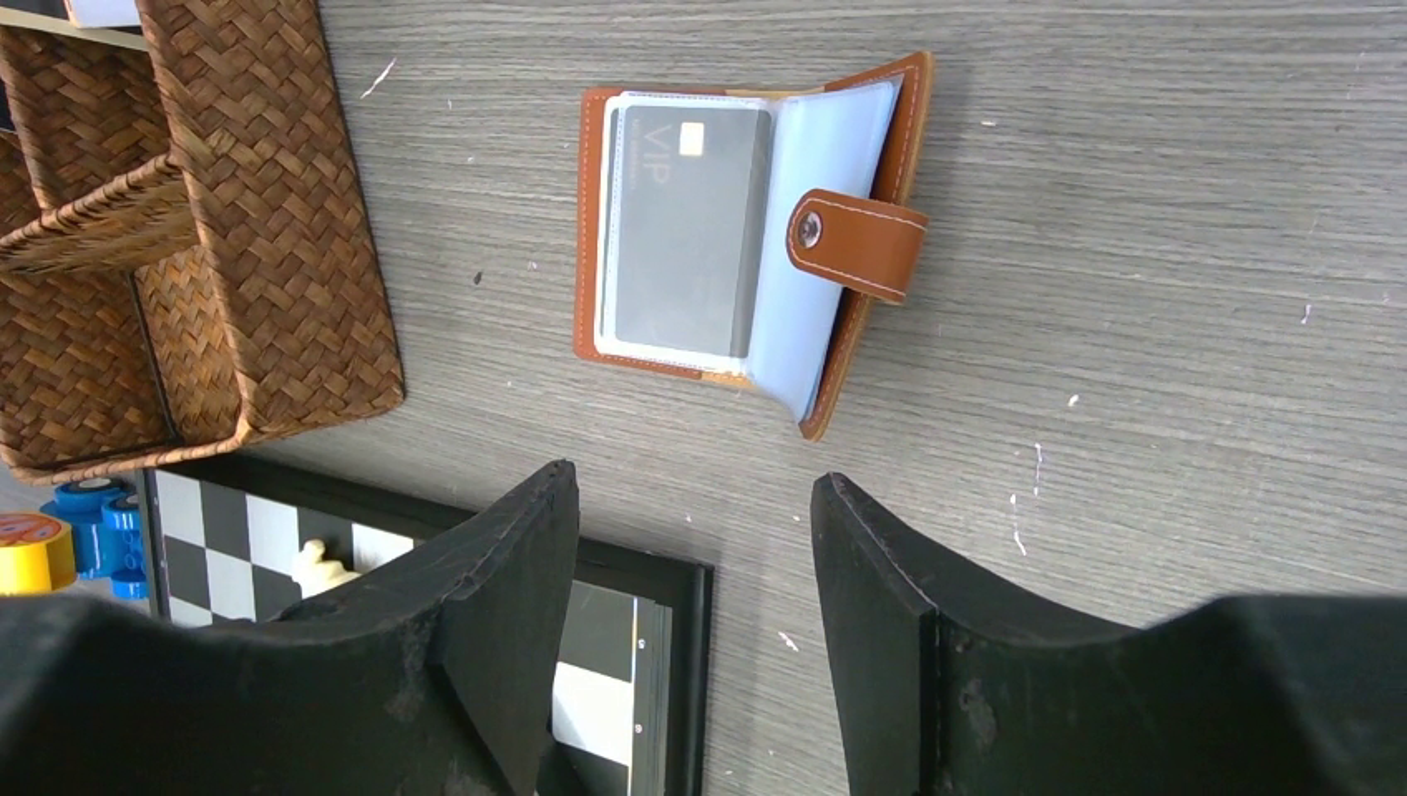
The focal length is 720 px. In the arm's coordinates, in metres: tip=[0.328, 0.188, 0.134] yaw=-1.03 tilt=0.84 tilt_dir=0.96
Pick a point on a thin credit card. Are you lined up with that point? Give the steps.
Thin credit card: pixel (686, 199)
Spot straight below the gripper: (838, 407)
Error right in the image ≈ -0.054 m
Error up in the image ≈ 0.073 m
Image right, in the arm's axes = (cos(yaw), sin(yaw)) = (cos(-1.03), sin(-1.03)) = (0.515, -0.857)
Image up, in the arm's axes = (-sin(yaw), cos(yaw)) = (0.857, 0.515)
Move = error right · image right + error up · image up = -0.054 · (0.515, -0.857) + 0.073 · (0.857, 0.515) = (0.035, 0.084) m
Goal = tip + move = (0.328, 0.188) + (0.035, 0.084) = (0.363, 0.272) m
Distance to move = √(0.035² + 0.084²) = 0.091 m
Lined up (within 0.02 m)? 0.091 ≥ 0.02, so no
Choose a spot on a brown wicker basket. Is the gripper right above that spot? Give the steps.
Brown wicker basket: pixel (198, 335)
Spot straight below the gripper: (838, 407)
Error right in the image ≈ -0.359 m
Error up in the image ≈ 0.017 m
Image right, in the arm's axes = (cos(yaw), sin(yaw)) = (cos(-1.03), sin(-1.03)) = (0.515, -0.857)
Image up, in the arm's axes = (-sin(yaw), cos(yaw)) = (0.857, 0.515)
Move = error right · image right + error up · image up = -0.359 · (0.515, -0.857) + 0.017 · (0.857, 0.515) = (-0.170, 0.316) m
Goal = tip + move = (0.328, 0.188) + (-0.170, 0.316) = (0.158, 0.504) m
Distance to move = √((-0.170)² + 0.316²) = 0.359 m
Lined up (within 0.02 m)? 0.359 ≥ 0.02, so no
